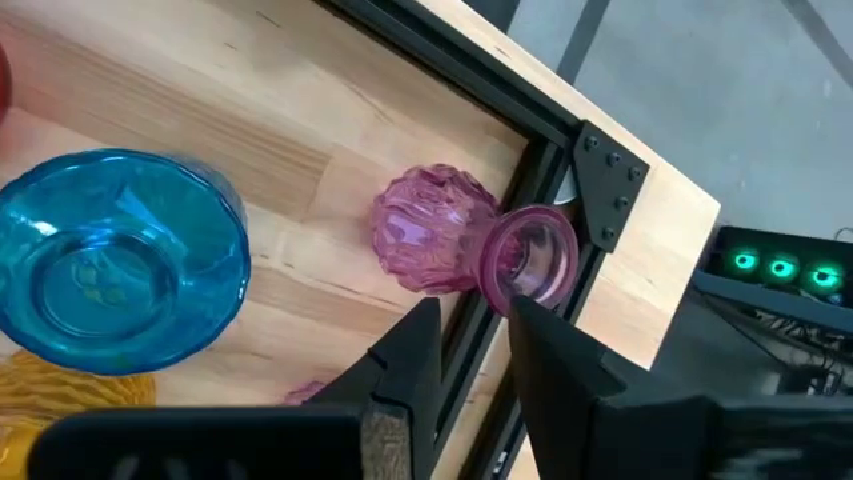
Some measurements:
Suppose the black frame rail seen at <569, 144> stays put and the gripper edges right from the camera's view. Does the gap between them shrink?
yes
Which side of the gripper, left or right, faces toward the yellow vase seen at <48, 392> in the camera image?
left
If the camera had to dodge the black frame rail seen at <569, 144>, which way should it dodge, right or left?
left
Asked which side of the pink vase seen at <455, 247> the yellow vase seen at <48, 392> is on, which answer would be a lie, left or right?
right
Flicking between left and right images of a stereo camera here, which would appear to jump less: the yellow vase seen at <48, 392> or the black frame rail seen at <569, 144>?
the black frame rail
